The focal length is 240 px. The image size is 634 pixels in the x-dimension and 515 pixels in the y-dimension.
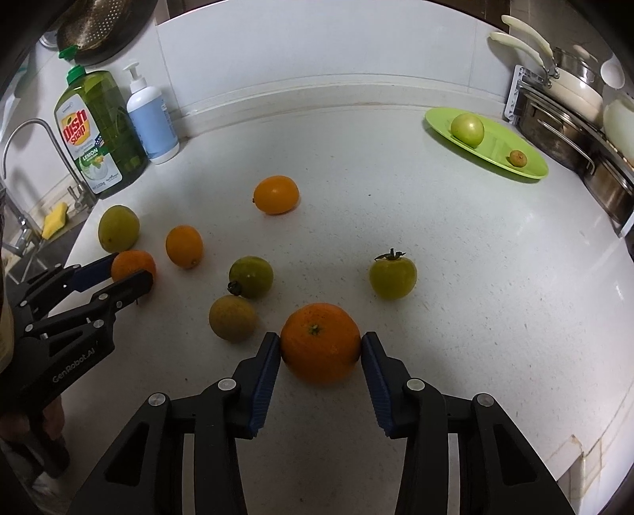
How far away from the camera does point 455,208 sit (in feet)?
0.66

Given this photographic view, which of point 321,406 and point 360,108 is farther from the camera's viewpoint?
point 360,108

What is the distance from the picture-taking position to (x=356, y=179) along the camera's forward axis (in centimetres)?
23.1

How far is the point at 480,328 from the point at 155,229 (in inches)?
11.99

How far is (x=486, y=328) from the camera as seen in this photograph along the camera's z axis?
0.14 m

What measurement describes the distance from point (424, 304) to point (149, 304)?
209 millimetres

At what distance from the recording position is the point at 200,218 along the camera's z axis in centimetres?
21.6

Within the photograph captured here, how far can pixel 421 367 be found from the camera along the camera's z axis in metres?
0.13

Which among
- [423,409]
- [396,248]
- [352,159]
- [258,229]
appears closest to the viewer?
[423,409]

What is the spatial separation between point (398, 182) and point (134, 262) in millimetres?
249

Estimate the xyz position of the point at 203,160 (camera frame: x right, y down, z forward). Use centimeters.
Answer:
(-16.5, -15.8, 28.9)

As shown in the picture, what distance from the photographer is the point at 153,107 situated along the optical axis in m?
0.23

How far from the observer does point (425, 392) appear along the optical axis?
69mm

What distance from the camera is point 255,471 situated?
9.9 cm

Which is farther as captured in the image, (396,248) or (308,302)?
(396,248)

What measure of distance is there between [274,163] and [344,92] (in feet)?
0.77

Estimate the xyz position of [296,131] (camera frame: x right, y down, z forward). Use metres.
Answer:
(-0.035, -0.203, 0.309)

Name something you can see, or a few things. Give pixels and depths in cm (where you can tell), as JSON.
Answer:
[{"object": "stem", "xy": [392, 256], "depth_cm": 14.2}, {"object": "small orange fruit", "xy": [517, 159]}, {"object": "green fruit", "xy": [251, 276], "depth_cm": 14.5}, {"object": "green apple", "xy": [468, 130], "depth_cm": 24.4}]
